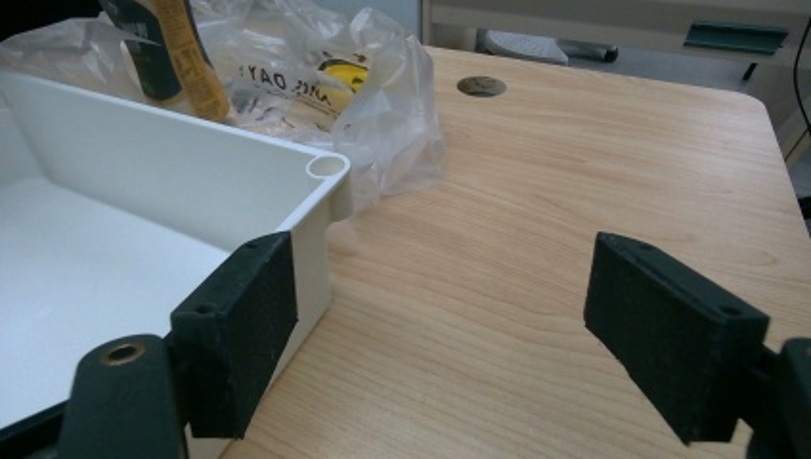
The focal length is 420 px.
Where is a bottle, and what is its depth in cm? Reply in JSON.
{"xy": [180, 87], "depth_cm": 31.4}
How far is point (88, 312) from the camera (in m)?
0.225
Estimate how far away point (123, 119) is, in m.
0.235
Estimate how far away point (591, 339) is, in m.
0.209
